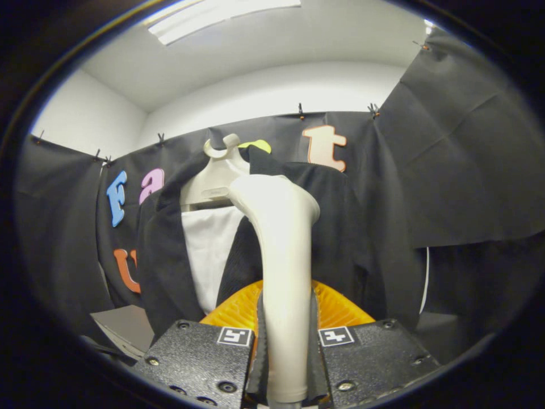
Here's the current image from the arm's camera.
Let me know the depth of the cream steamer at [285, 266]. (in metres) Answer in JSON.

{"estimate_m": 0.107}

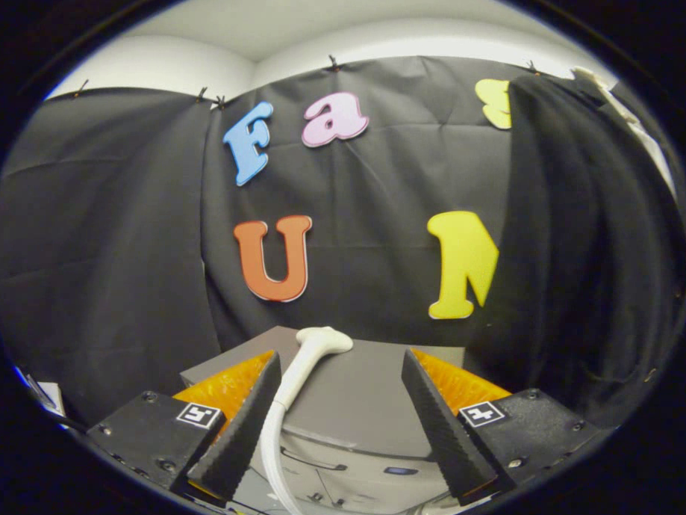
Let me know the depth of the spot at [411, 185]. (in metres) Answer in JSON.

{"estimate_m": 0.564}

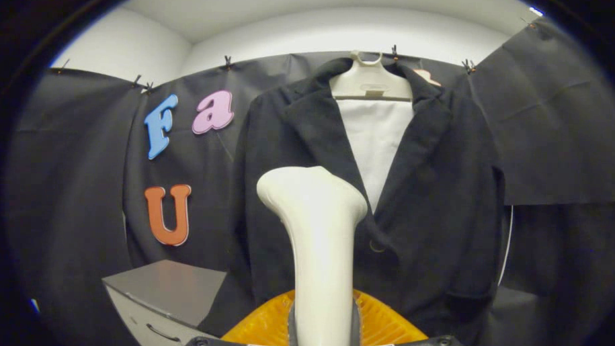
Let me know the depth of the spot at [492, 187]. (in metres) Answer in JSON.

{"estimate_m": 0.228}

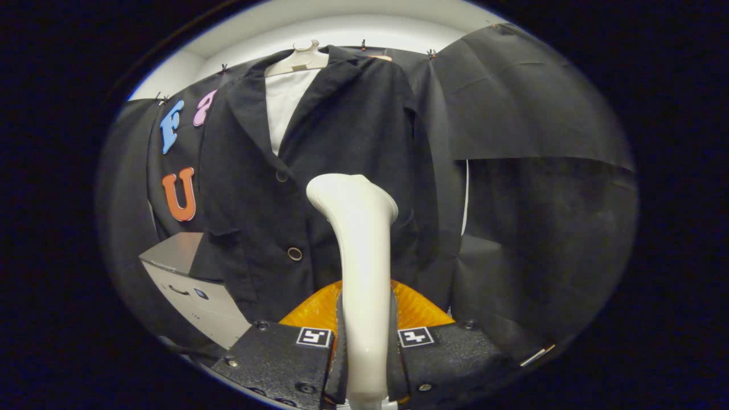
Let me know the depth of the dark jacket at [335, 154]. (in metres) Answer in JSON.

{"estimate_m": 0.249}

